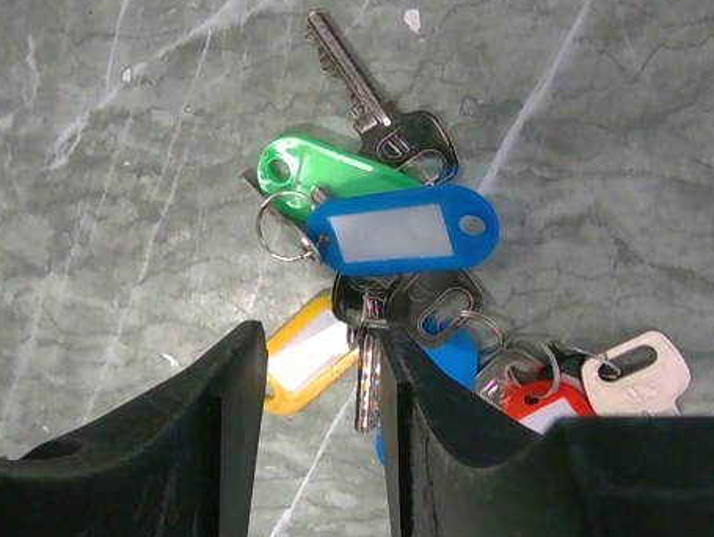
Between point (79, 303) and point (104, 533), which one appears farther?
point (79, 303)

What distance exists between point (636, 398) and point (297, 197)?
100mm

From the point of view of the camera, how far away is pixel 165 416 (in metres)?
0.09

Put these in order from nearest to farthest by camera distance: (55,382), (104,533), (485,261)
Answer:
(104,533) → (485,261) → (55,382)

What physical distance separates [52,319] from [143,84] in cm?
8.6

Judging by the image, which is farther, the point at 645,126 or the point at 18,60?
the point at 18,60

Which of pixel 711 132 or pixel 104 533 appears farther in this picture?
pixel 711 132

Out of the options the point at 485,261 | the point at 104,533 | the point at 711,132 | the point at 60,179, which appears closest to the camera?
the point at 104,533

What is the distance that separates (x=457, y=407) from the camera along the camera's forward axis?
93mm

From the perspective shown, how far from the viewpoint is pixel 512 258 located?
0.514 feet

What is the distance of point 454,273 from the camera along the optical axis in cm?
15.8

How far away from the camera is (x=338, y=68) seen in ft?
0.50

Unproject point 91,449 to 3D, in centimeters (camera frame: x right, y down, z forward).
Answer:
(-3.2, 2.2, 7.5)

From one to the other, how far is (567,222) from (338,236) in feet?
0.18

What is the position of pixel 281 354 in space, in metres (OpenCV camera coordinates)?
(-0.022, 0.025, 0.180)

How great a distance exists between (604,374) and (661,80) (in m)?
0.07

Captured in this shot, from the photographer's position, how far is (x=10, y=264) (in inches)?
7.76

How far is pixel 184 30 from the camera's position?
158mm

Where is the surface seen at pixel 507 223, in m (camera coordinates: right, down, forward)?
(0.037, -0.011, 0.154)

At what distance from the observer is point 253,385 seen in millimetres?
134

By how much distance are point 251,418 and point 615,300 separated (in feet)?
0.30

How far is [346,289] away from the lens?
0.548ft

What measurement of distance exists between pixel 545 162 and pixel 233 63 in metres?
0.08
